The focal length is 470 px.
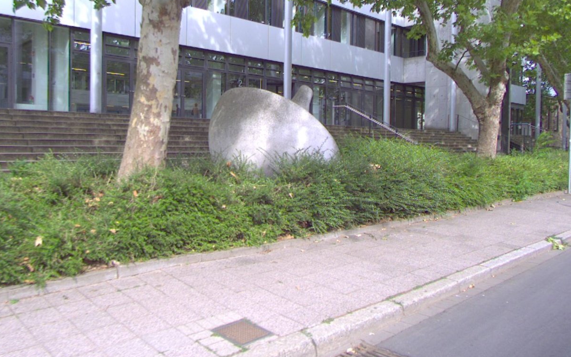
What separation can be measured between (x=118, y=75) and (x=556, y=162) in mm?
24961

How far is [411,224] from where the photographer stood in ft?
27.0

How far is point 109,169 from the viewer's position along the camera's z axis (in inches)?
236

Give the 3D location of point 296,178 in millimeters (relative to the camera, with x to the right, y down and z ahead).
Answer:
(157, -13, 6917)

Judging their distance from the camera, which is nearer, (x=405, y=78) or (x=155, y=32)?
(x=155, y=32)

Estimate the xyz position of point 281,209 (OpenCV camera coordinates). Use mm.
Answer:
(-65, 391, 6270)

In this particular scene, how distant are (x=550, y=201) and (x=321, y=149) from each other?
7.06 meters

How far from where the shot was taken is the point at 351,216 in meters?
7.30

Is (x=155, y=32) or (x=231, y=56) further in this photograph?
(x=231, y=56)

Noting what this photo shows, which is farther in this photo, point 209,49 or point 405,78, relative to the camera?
point 405,78

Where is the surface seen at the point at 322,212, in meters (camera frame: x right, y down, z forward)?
(0.51, 0.46, 6.80)

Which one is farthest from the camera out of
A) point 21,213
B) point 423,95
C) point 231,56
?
point 423,95

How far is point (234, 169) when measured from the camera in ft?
22.4

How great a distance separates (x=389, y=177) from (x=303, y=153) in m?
1.75

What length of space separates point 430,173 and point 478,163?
2.53 meters

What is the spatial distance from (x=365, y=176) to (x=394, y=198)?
3.47 ft

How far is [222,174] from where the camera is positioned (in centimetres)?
668

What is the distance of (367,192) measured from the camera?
24.5 ft

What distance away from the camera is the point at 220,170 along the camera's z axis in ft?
20.0

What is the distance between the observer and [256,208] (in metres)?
6.04

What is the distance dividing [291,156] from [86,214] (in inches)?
137

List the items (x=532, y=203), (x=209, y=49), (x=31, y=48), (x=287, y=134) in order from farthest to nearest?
1. (x=209, y=49)
2. (x=31, y=48)
3. (x=532, y=203)
4. (x=287, y=134)

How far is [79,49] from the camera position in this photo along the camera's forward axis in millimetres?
16661
